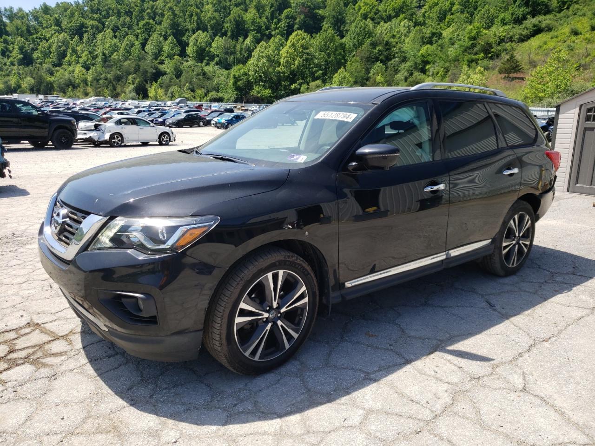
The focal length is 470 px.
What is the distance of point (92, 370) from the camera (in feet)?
9.82

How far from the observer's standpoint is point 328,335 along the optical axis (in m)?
3.48

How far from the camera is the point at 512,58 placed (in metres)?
72.9

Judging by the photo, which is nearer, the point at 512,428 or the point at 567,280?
the point at 512,428

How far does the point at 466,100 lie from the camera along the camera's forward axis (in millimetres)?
4066

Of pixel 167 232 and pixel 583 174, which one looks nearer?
pixel 167 232

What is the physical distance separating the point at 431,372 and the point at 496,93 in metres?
2.89

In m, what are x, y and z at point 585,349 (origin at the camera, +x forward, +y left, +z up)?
(3.30, -2.01, -0.88)

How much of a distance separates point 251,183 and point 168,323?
915 mm

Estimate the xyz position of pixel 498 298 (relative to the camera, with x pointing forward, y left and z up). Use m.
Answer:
(4.18, -1.77, -0.67)

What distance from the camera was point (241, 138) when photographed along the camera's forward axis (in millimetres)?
3820

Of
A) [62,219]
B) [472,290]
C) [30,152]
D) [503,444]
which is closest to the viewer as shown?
[503,444]

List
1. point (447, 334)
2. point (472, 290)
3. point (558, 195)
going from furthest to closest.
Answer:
1. point (558, 195)
2. point (472, 290)
3. point (447, 334)

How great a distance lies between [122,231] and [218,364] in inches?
45.0

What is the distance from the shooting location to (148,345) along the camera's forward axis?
2510 millimetres

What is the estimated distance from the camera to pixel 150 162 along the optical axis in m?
3.37

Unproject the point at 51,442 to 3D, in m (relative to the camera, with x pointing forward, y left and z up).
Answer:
(2.35, 1.22, -1.09)

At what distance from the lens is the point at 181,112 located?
4291cm

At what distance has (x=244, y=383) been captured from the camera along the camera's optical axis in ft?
9.40

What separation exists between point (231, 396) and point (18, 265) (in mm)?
3350

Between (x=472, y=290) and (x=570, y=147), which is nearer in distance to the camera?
(x=472, y=290)

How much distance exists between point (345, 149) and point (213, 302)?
132cm

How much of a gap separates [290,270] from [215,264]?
52 centimetres
